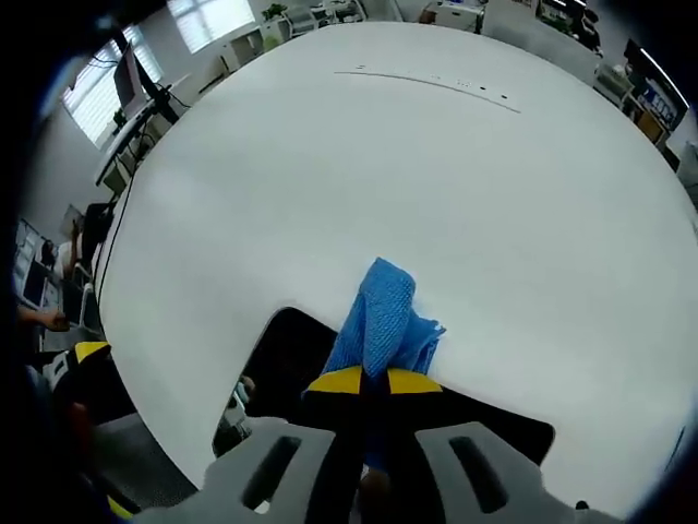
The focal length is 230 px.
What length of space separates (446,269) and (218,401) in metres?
0.206

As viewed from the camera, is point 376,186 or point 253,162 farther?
point 253,162

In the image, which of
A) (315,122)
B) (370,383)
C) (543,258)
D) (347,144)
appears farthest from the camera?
(315,122)

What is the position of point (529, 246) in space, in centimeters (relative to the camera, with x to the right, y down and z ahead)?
(13.8, -1.6, 15.2)

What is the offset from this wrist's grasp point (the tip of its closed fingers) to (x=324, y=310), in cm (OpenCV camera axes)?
(-3.6, -2.5, 2.5)

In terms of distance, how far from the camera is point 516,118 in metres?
0.217

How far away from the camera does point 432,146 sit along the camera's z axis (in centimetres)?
20.1

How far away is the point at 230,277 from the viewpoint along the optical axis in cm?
17.3

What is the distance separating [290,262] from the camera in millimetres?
171

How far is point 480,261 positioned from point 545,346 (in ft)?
0.284

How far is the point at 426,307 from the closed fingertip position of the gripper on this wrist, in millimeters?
46

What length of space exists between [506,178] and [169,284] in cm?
36.0

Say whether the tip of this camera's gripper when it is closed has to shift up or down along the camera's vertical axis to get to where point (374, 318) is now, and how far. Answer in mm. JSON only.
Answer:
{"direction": "up", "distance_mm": 31}

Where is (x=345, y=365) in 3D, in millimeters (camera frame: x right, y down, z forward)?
(-8, 51, 110)

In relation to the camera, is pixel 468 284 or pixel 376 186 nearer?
pixel 468 284

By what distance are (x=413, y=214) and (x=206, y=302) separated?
192 mm

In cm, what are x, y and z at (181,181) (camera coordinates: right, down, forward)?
(-26.4, -12.3, 24.4)

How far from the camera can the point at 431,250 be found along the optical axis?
16.1cm

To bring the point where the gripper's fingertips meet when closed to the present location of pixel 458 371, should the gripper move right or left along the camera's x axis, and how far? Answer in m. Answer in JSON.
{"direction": "right", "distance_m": 0.051}

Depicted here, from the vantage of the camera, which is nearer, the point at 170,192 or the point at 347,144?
the point at 347,144

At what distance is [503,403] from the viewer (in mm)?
113

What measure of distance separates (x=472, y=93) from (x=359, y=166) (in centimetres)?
24.1

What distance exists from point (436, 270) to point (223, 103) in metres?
0.533

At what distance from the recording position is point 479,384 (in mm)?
121

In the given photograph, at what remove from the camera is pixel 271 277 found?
0.551ft

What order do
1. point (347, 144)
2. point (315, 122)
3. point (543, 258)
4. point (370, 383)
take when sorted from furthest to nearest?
point (315, 122) > point (347, 144) > point (543, 258) > point (370, 383)

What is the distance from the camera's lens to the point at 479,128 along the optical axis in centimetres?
20.9
